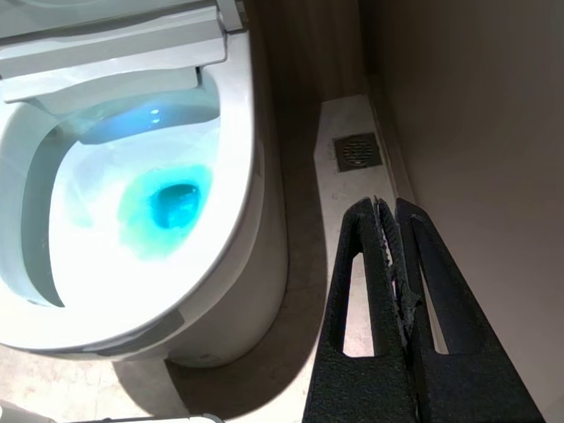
pixel (112, 364) camera range - 904 mm
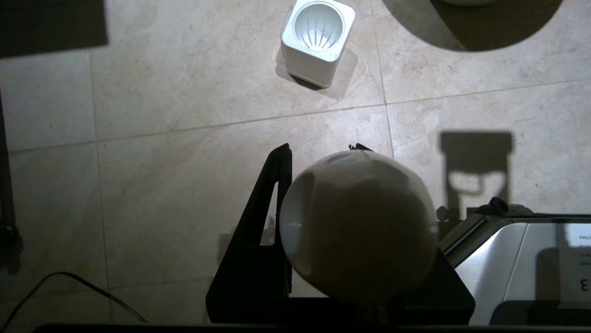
the empty brush holder near (318, 41) camera range - 507 mm
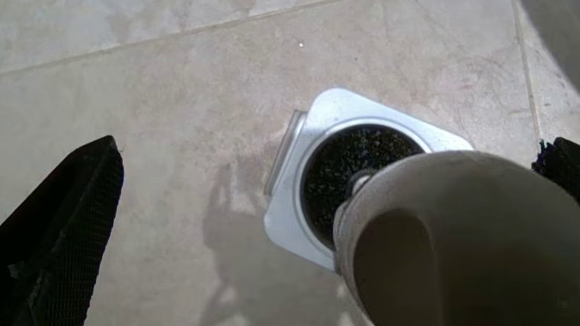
pixel (237, 148) camera range - 465 mm
